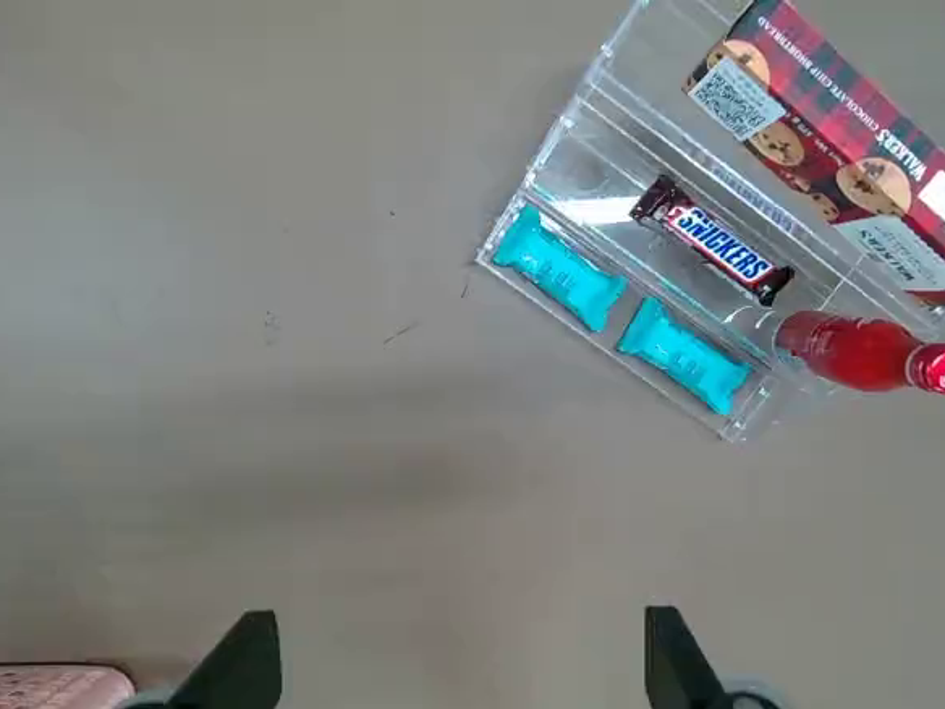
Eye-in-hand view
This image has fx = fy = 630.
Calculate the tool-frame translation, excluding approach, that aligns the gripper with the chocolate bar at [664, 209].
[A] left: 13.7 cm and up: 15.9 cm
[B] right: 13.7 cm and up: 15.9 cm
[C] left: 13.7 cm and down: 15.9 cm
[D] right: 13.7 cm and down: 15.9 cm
B
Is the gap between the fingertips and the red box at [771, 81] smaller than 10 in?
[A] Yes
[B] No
B
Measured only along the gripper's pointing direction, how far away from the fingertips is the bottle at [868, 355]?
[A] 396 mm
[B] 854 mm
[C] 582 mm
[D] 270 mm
D
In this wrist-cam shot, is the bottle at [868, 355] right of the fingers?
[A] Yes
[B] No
A
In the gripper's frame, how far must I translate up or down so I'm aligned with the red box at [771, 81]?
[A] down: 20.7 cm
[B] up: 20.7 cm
B
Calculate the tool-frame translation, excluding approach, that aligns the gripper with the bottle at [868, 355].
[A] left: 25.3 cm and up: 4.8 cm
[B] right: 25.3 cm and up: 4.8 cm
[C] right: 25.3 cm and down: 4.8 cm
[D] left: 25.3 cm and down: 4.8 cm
B
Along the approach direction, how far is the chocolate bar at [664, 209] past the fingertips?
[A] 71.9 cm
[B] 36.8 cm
B
